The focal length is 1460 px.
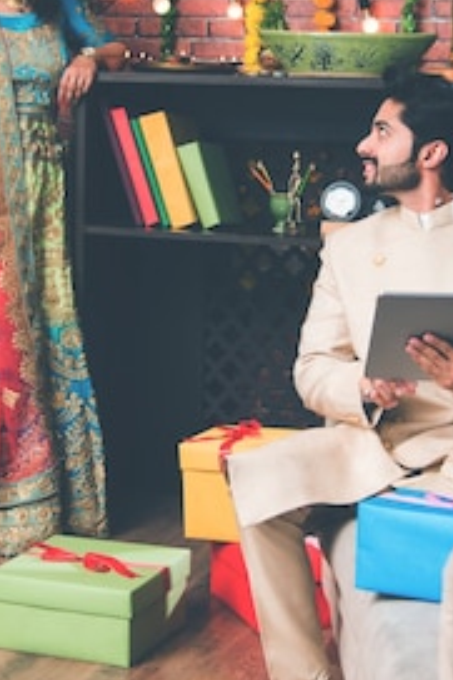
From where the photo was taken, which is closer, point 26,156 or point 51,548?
point 51,548

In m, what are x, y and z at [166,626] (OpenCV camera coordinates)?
(-0.13, 0.63, 3.22)

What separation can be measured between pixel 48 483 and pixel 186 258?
41.0 inches

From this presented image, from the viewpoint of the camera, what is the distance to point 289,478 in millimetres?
2618

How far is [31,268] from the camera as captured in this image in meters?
3.90

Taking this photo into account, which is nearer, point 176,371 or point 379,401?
point 379,401

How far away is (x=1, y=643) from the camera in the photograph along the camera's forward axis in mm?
3131

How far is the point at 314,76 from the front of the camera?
13.0 feet

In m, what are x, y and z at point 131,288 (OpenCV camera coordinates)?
(-0.30, -0.16, 4.61)

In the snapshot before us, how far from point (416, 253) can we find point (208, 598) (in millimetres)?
1178

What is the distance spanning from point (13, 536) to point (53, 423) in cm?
33

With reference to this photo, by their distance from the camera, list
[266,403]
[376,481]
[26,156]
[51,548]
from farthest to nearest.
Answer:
[266,403] → [26,156] → [51,548] → [376,481]

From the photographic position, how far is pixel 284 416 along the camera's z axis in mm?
4657

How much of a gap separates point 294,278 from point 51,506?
1156 millimetres

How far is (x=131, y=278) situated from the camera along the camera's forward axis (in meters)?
4.60

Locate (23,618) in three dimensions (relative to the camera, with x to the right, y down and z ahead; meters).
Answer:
(-0.43, 0.59, 3.10)

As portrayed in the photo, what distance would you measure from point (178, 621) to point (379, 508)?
3.92ft

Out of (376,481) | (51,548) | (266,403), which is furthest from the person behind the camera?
(266,403)

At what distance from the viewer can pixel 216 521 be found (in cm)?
349

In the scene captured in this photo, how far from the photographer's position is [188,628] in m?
3.32

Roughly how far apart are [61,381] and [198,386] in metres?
0.81

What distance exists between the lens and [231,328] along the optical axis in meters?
4.67
